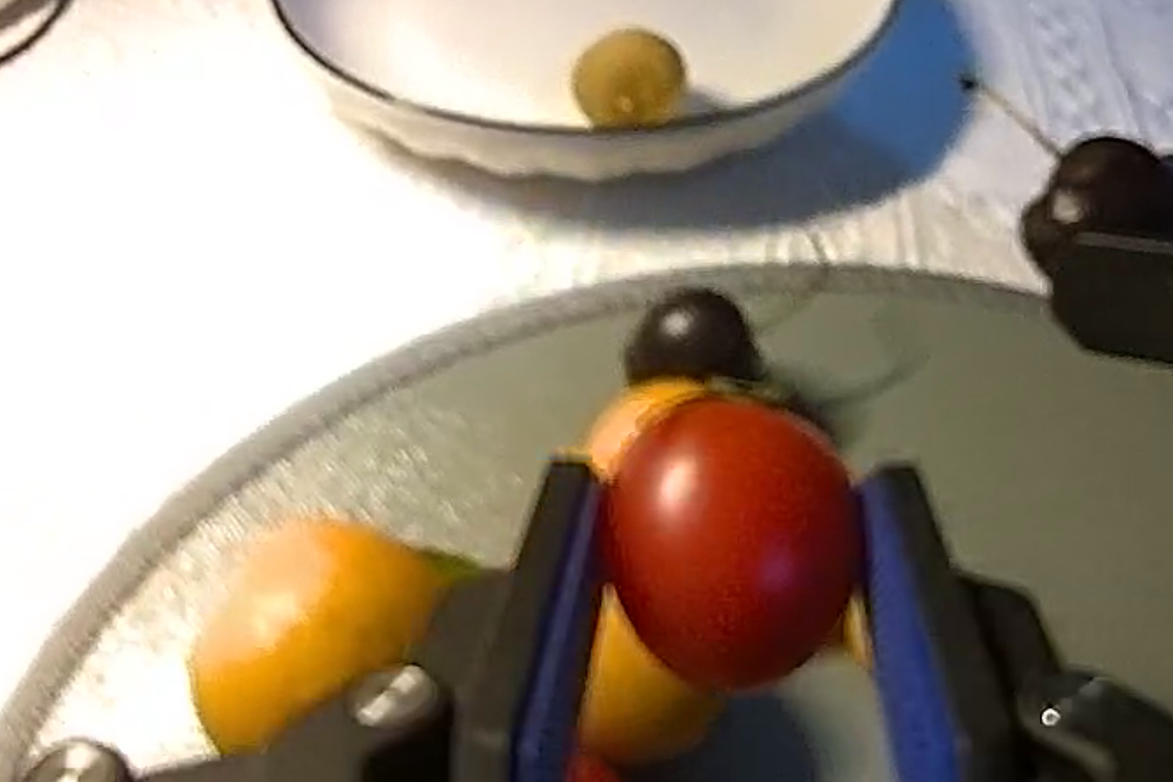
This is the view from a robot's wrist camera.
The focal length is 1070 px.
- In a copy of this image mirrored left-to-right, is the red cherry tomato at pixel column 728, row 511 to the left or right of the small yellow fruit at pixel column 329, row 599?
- Left.
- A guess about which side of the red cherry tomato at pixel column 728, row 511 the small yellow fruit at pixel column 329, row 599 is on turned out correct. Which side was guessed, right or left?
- Left.
